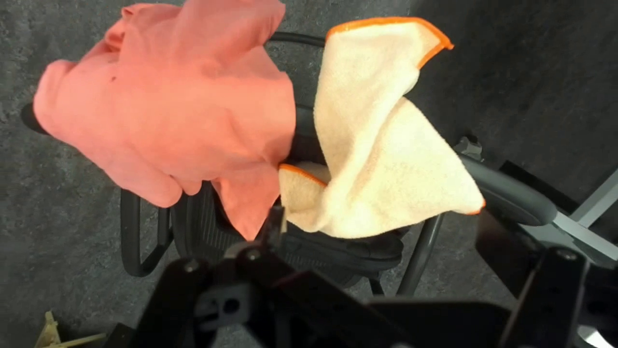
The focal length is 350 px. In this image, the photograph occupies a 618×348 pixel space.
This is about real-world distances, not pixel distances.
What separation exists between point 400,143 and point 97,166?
1.39 metres

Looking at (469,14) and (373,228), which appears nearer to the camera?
(373,228)

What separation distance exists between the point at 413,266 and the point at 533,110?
2.942 ft

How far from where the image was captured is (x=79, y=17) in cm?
113.4

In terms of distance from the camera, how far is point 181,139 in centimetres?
26.0

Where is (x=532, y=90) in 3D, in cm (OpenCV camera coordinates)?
(74.9, -28.4, 119.4)

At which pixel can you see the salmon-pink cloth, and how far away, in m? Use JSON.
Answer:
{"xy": [178, 106], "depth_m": 0.241}

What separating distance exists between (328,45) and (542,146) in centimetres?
129.5

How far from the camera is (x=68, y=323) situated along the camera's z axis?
167.3cm

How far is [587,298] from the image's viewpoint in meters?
0.10

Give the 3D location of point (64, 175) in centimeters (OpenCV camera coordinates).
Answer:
(-94.4, 0.3, 136.1)

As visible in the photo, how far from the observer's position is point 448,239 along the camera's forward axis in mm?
1455

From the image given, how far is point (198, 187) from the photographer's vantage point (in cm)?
41.8

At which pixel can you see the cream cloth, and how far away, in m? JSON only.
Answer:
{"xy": [381, 150], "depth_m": 0.264}

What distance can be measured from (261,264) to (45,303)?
2015 millimetres

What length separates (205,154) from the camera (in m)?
0.28

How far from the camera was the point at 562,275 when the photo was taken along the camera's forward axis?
100 mm

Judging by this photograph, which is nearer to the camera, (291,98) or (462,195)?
(291,98)

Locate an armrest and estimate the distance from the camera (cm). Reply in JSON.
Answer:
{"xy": [512, 189], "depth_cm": 30.5}

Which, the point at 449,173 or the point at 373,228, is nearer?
the point at 449,173
